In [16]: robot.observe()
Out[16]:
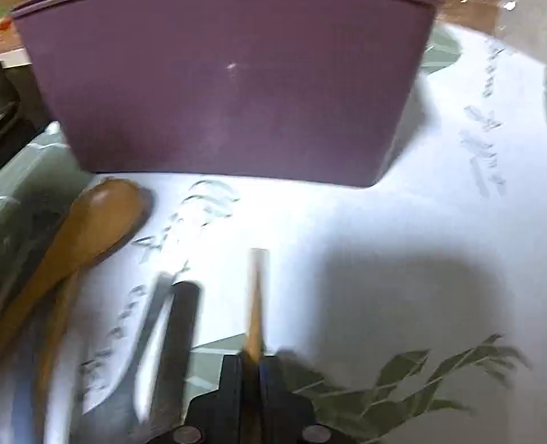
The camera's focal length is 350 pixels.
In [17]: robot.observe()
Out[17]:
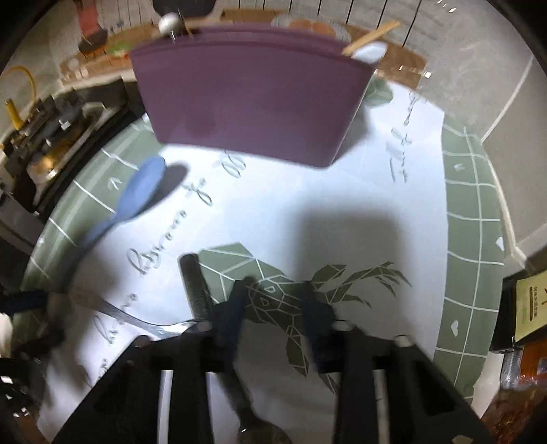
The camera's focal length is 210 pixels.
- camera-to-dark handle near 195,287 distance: 12.6 cm
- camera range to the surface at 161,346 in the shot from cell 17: 7.0 cm
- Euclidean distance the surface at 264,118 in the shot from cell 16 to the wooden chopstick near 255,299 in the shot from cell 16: 7.9 cm
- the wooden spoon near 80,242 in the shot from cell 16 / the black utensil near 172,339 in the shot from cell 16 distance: 6.5 cm
